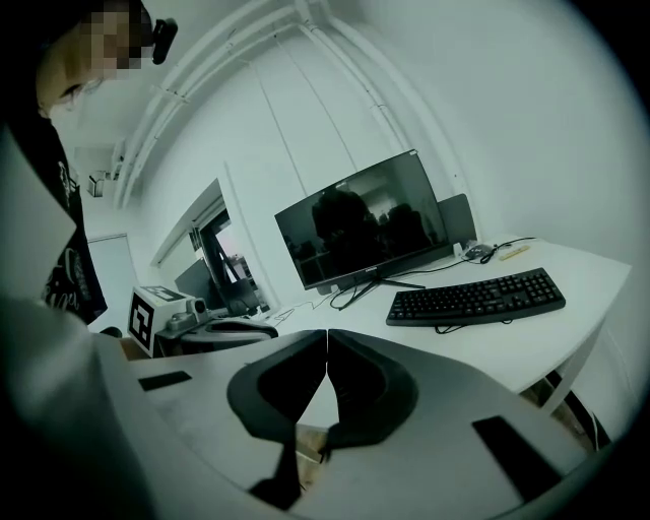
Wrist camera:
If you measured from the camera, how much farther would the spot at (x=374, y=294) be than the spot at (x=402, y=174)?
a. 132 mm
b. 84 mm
a. 132 mm

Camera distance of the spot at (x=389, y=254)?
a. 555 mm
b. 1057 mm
a. 555 mm

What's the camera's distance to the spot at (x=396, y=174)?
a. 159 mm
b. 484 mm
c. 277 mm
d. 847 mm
b. 484 mm

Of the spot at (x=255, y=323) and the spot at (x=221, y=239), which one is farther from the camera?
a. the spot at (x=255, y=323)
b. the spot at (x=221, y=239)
b. the spot at (x=221, y=239)

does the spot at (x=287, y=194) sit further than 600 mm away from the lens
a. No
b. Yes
b. Yes

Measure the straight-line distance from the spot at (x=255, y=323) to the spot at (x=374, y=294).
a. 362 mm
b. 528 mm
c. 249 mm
b. 528 mm

